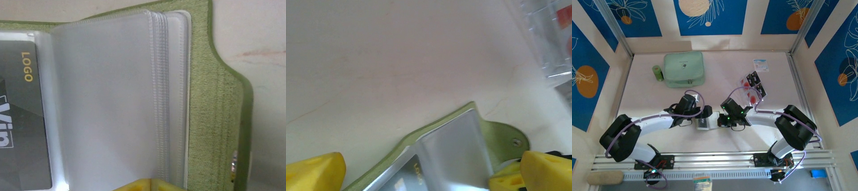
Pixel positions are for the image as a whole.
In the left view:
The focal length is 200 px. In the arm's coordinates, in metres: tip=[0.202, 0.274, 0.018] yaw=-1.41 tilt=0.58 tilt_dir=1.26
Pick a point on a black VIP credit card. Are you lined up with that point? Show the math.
Black VIP credit card: at (13, 133)
Where the gripper would land: (157, 181)
Error right in the picture: about -0.077 m
Error up in the picture: about 0.022 m
Picture right, in the arm's axes = (cos(yaw), sin(yaw)) = (cos(-1.41), sin(-1.41)) = (0.160, -0.987)
Picture up, in the arm's axes = (-sin(yaw), cos(yaw)) = (0.987, 0.160)
Move = error right * picture right + error up * picture up = -0.077 * (0.160, -0.987) + 0.022 * (0.987, 0.160) = (0.009, 0.080) m
Goal = tip + move = (0.202, 0.274) + (0.009, 0.080) = (0.211, 0.354) m
Distance to move = sqrt(0.009^2 + 0.080^2) = 0.081 m
Lined up (within 0.02 m)? 0.081 >= 0.02, so no
